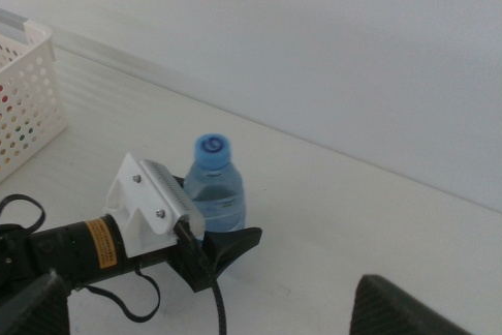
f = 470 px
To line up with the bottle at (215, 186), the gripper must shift right.
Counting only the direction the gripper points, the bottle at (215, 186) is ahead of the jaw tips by 0.281 meters.
